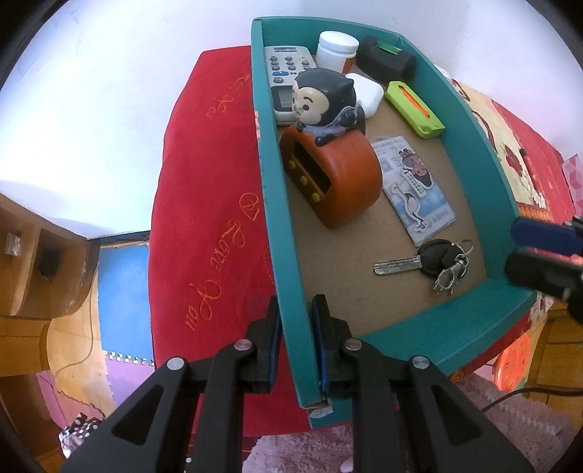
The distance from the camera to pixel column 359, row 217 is 14.7 cm.
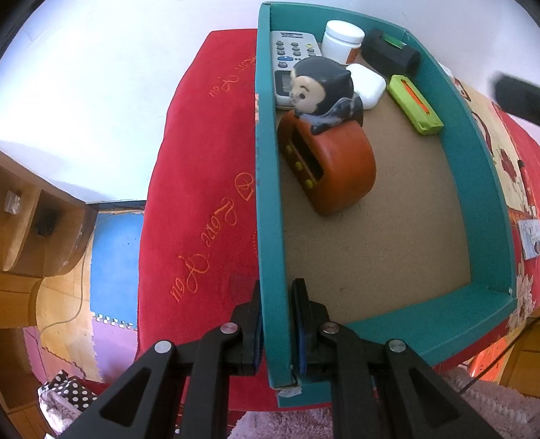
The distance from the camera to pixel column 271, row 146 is 9.6 cm.
